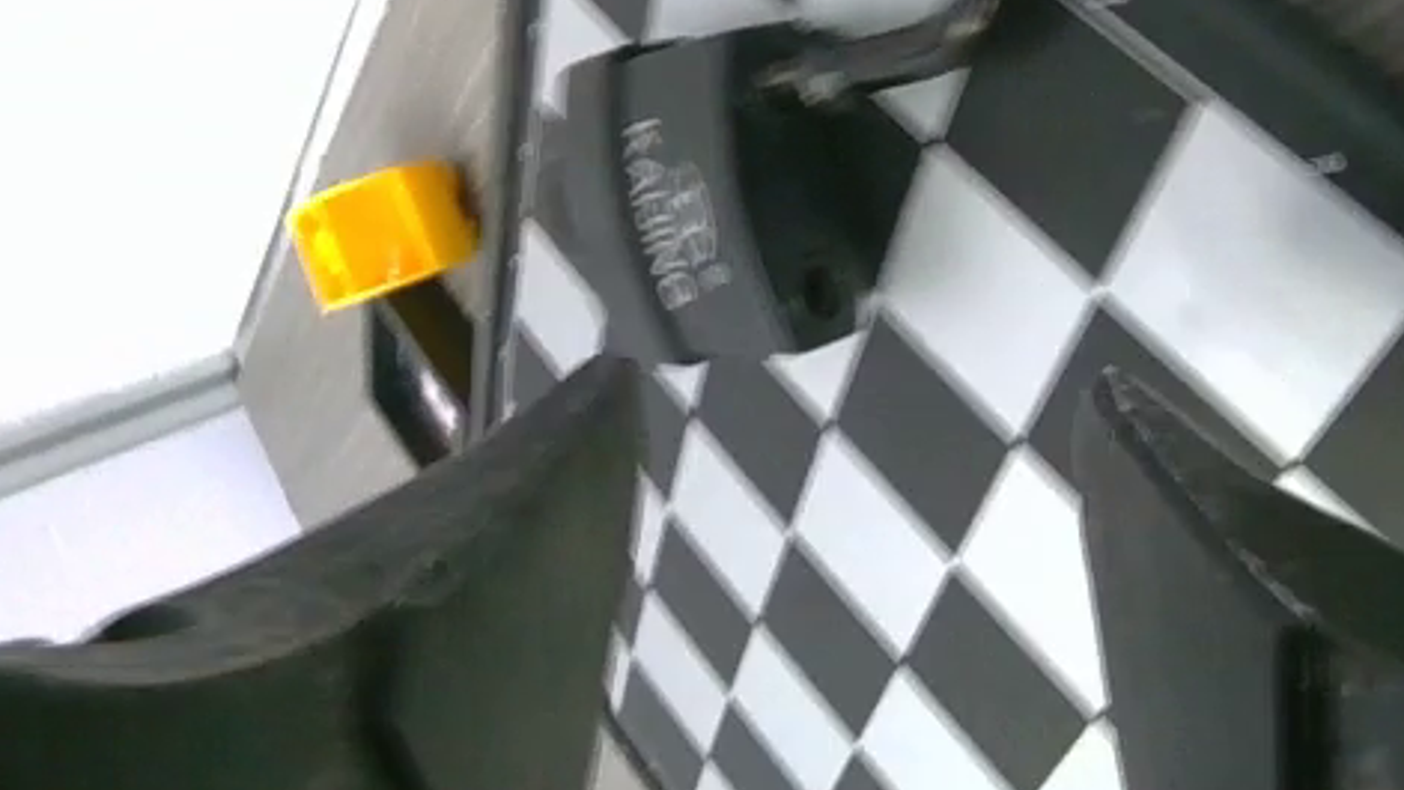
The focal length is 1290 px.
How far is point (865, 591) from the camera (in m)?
0.260
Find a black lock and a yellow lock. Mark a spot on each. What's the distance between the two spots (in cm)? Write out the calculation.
Black lock: pixel (704, 195), depth ≈ 20.8 cm
Yellow lock: pixel (380, 231), depth ≈ 36.7 cm
Gap across the image ≈ 11.5 cm
Depth gap = 36.7 - 20.8 = 15.9 cm
Straight-line distance = √(gap across the image² + depth gap²) = √(11.5² + 15.9²) = 19.6 cm
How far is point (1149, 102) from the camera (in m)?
0.171
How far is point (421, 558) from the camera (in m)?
0.087
